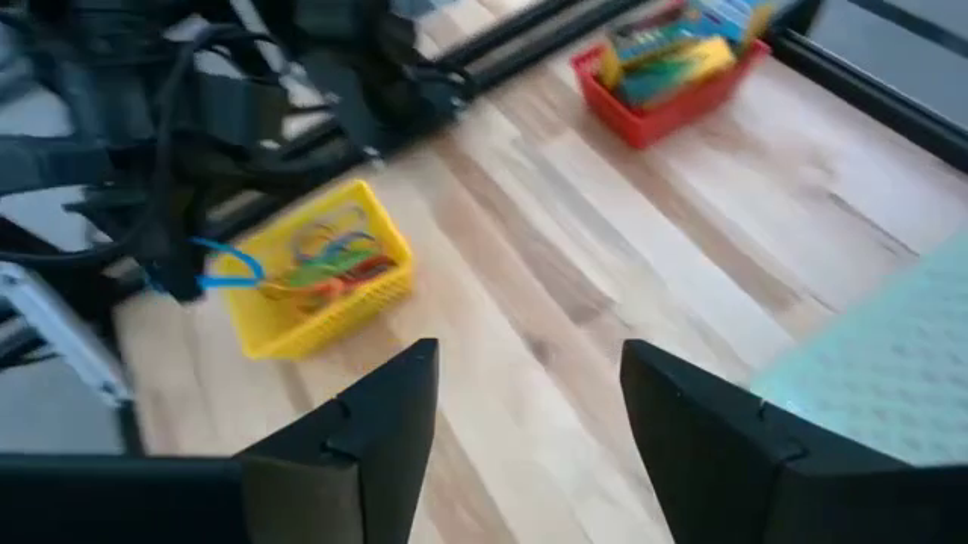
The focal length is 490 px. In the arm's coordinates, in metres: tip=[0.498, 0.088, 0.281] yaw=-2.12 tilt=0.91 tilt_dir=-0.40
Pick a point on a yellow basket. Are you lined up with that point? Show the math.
Yellow basket: pixel (266, 318)
Where the gripper would land if it went straight down: (572, 502)
Error right in the picture ≈ -0.259 m
Error up in the picture ≈ 0.152 m
Picture right, in the arm's axes = (cos(yaw), sin(yaw)) = (cos(-2.12), sin(-2.12)) = (-0.522, -0.853)
Picture up, in the arm's axes = (-sin(yaw), cos(yaw)) = (0.853, -0.522)
Move = error right × picture right + error up × picture up = -0.259 × (-0.522, -0.853) + 0.152 × (0.853, -0.522) = (0.265, 0.142) m
Goal = tip + move = (0.498, 0.088) + (0.265, 0.142) = (0.763, 0.230) m
Length of the move = √(0.265² + 0.142²) = 0.301 m
Lined up (within 0.02 m)? 0.301 ≥ 0.02, so no
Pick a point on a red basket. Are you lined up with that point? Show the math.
Red basket: pixel (640, 126)
Where the gripper would land if it went straight down: (572, 502)
Error right in the picture ≈ 0.090 m
Error up in the picture ≈ 0.308 m
Picture right, in the arm's axes = (cos(yaw), sin(yaw)) = (cos(-2.12), sin(-2.12)) = (-0.522, -0.853)
Picture up, in the arm's axes = (-sin(yaw), cos(yaw)) = (0.853, -0.522)
Move = error right × picture right + error up × picture up = 0.090 × (-0.522, -0.853) + 0.308 × (0.853, -0.522) = (0.216, -0.238) m
Goal = tip + move = (0.498, 0.088) + (0.216, -0.238) = (0.714, -0.150) m
Length of the move = √(0.216² + (-0.238)²) = 0.321 m
Lined up (within 0.02 m)? 0.321 ≥ 0.02, so no
